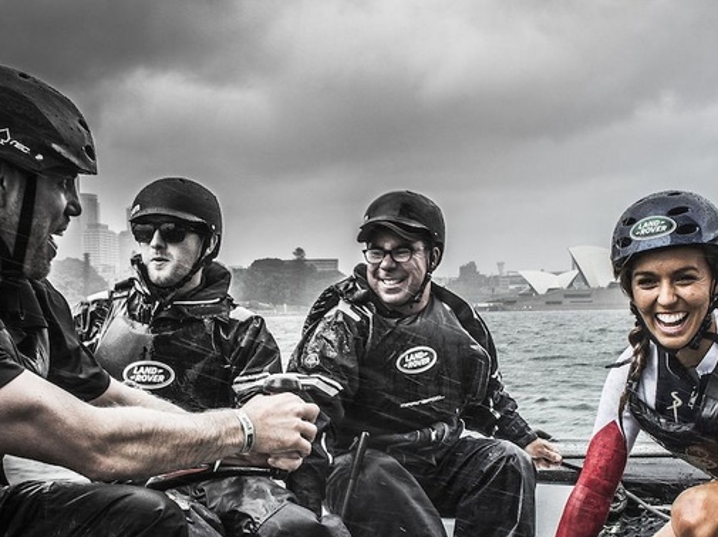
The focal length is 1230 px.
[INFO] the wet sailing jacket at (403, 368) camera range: 2.92 meters
